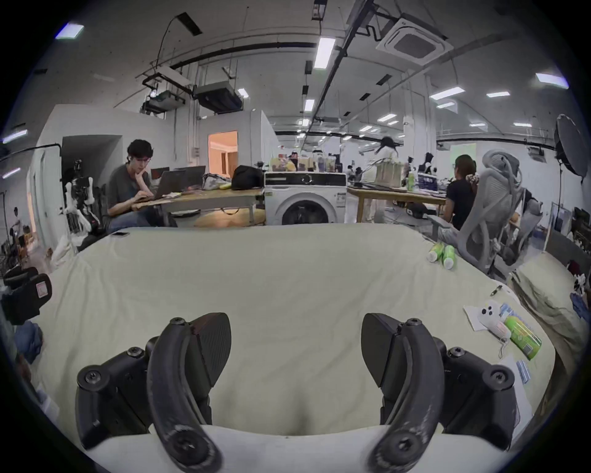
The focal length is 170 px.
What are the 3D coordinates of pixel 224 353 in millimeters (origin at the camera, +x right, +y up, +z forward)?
(-38, -63, 76)

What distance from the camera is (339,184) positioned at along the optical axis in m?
1.177

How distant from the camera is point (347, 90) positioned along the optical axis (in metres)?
5.795

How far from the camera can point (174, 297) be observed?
352 mm

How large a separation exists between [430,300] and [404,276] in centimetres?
11.9

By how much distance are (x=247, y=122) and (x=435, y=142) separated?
22.071 feet

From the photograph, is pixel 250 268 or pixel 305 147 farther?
pixel 305 147

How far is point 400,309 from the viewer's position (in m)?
0.332

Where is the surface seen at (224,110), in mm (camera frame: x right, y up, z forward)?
(-2373, 4255, 4579)

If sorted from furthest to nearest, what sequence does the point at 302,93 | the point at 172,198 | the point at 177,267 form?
the point at 302,93
the point at 172,198
the point at 177,267

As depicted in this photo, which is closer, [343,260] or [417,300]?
[417,300]

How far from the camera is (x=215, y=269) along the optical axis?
0.490m

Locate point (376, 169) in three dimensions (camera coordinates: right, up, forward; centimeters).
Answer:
(67.9, 55.7, 129.3)

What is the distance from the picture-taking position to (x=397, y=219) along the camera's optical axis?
3.292 meters

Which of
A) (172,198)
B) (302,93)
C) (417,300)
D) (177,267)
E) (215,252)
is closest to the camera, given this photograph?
(417,300)

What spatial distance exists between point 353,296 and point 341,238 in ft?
1.272

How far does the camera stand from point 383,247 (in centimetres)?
65.2

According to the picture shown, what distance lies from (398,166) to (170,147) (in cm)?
644.8

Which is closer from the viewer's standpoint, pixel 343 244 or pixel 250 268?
pixel 250 268

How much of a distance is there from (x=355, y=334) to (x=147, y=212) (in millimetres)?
1505

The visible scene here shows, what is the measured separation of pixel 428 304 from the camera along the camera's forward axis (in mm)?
330

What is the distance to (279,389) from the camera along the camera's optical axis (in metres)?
0.189

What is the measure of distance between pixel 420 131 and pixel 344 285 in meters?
6.851
